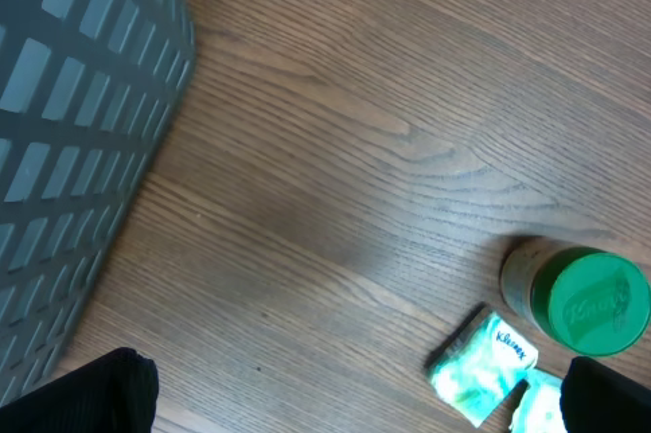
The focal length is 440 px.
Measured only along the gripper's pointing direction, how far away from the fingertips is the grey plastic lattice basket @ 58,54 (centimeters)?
Looks like 10.1 cm.

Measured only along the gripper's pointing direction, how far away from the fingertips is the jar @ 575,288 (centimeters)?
Looks like 14.8 cm.

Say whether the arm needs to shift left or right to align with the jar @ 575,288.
The answer is right.

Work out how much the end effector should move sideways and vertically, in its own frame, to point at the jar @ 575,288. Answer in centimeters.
Move the gripper 13.4 cm right and 8.0 cm down.

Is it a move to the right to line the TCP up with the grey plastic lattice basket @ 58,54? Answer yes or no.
No

